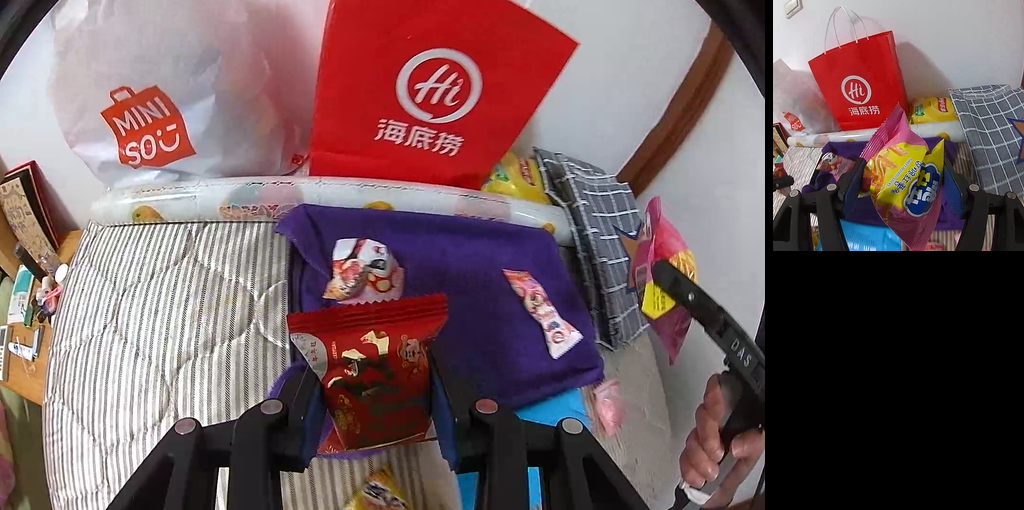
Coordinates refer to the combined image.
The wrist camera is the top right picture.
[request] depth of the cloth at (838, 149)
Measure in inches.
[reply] 14.7
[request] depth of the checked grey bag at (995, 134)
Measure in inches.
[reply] 10.5
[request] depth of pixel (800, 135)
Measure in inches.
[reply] 16.5
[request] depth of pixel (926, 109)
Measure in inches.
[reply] 15.4
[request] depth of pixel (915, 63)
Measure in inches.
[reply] 14.9
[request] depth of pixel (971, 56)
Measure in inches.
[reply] 13.2
